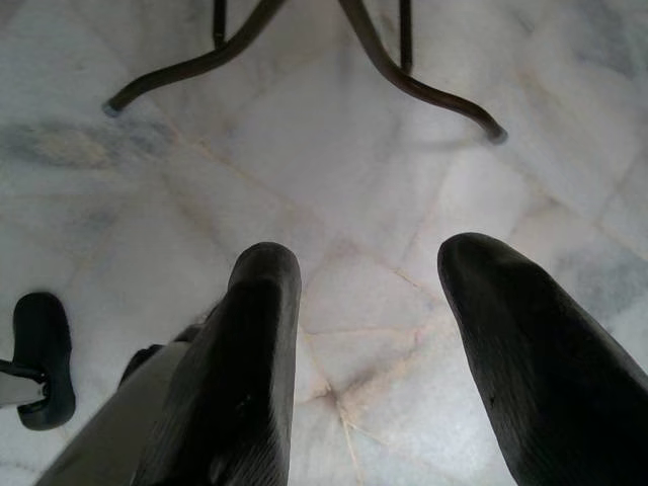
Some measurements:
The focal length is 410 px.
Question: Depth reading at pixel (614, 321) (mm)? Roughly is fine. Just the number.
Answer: 678

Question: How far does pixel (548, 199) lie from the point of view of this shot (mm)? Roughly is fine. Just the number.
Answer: 681

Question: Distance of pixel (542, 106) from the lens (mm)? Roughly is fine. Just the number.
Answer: 696

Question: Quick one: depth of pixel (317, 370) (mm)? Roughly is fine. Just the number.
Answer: 632

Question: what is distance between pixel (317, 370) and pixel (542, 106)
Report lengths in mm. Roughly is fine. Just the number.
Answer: 580

